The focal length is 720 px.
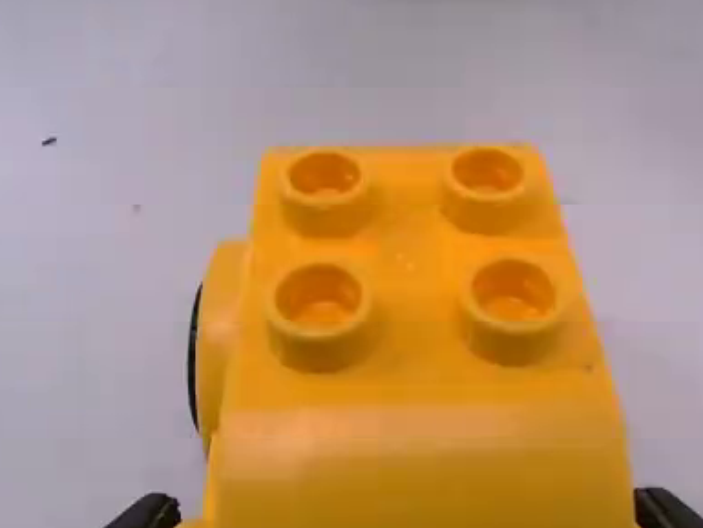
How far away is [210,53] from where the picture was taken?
0.217m

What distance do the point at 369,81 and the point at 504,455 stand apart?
0.525 ft

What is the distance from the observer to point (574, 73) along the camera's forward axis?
20.7 cm

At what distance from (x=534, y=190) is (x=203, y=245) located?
0.097m

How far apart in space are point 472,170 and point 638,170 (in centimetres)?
11.0

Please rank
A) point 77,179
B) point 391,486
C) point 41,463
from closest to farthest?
point 391,486 → point 41,463 → point 77,179

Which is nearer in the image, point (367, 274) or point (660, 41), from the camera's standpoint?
point (367, 274)

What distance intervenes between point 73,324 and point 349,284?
9.4cm

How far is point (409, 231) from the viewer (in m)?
0.078

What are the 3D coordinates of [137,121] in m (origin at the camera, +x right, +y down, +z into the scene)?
(-0.056, -0.037, 0.193)

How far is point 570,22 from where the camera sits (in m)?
0.228

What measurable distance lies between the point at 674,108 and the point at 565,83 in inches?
1.24

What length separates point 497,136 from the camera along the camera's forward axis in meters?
0.186

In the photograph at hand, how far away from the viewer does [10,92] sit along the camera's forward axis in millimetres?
204

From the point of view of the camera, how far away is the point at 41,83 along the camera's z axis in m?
0.207

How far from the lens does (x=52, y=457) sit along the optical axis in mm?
125

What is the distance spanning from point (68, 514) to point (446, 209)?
8.2 cm

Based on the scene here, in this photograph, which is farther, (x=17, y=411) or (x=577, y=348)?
(x=17, y=411)

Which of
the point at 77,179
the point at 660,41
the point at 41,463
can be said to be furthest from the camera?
the point at 660,41

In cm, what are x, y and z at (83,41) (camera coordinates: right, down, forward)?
(-8.1, -6.7, 22.3)

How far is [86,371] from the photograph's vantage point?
5.39 inches

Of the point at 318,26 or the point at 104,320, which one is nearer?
the point at 104,320

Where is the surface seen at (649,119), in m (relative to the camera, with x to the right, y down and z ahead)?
(0.082, -0.040, 0.191)
